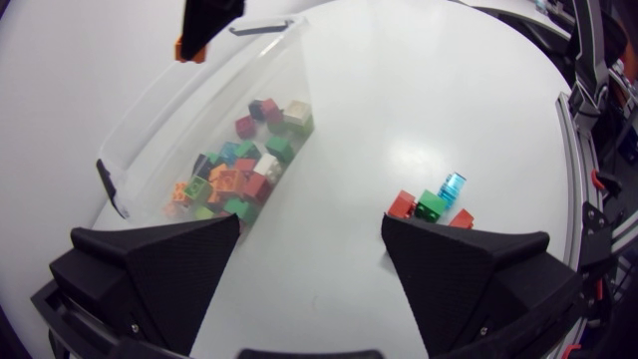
Q: Between the point at 400,161 and the point at 317,244, what's the distance? Answer in inches. Digits only.
A: 6.2
Q: Which one's further back, the point at 196,256 or the point at 317,244?
A: point at 317,244
Q: Depth to the point at 352,204, please. Answer in inches. Digits only.
A: 10.9
